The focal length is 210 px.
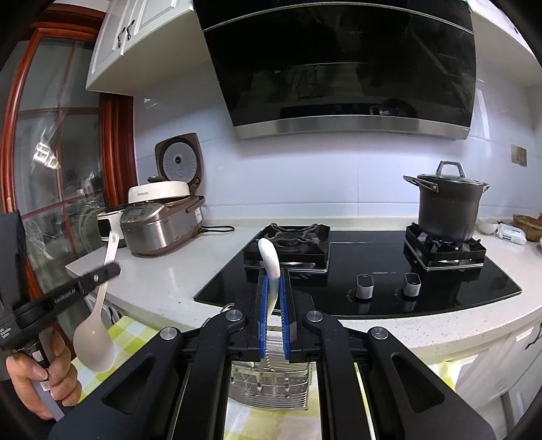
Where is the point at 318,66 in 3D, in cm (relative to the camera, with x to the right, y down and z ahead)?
(14.0, -47.6, 48.7)

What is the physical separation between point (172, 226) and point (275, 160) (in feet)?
1.539

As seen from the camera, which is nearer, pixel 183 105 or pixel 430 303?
pixel 430 303

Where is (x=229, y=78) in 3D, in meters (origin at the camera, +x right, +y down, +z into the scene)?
(-0.143, -0.482, 0.557)

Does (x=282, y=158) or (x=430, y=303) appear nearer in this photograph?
(x=430, y=303)

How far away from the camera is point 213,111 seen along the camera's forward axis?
2.656 ft

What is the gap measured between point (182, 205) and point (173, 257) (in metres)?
0.192

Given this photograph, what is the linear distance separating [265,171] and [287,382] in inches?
29.81

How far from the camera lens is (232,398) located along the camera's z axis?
0.794ft

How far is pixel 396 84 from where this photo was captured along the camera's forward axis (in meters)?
0.459

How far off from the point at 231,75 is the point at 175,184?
43.2cm

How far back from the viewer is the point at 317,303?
0.374 meters

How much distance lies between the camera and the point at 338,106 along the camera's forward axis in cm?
56.9

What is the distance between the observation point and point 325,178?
2.561 feet

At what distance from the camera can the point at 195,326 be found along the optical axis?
333mm

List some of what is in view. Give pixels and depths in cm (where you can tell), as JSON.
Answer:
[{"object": "dark pot", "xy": [447, 210], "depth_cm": 37.1}, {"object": "yellow checked cloth", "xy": [129, 332], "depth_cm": 40.7}, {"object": "wire utensil rack", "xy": [271, 382]}, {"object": "bench", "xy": [163, 288], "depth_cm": 46.4}, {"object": "black hood", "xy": [339, 64], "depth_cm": 46.8}, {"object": "rice cooker", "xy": [159, 223], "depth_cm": 63.1}]

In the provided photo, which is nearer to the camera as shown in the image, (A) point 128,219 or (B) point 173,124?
(A) point 128,219

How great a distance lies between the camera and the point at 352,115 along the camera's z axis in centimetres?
58.1
